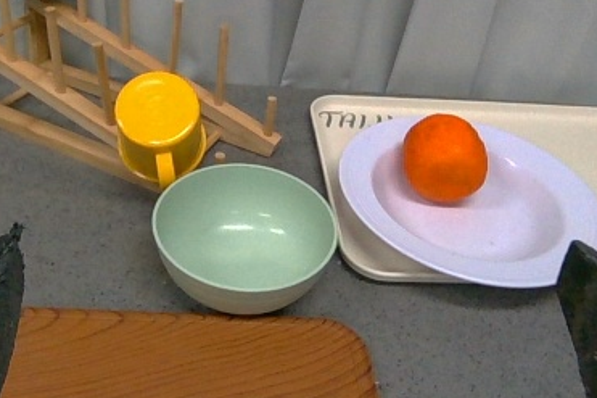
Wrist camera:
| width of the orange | 7 cm. |
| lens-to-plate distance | 56 cm. |
